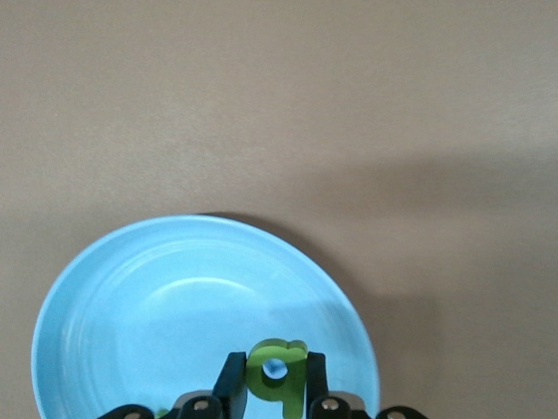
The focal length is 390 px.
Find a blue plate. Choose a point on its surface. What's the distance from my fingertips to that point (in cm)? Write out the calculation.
Where the fingertips would meet: pixel (274, 389), depth ≈ 16.4 cm
Blue plate: pixel (141, 321), depth ≈ 23.6 cm
Ahead = object depth - fingertip depth = 23.6 - 16.4 = 7.2 cm
Right of the fingertips ≈ -8.6 cm
Down from the fingertips ≈ -1.4 cm
Total distance = sqrt(ahead^2 + right^2 + down^2) = sqrt(7.2^2 + (-8.6)^2 + (-1.4)^2) = 11.3 cm
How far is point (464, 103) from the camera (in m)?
0.204
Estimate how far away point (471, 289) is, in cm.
22.0
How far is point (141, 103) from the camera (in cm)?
21.8
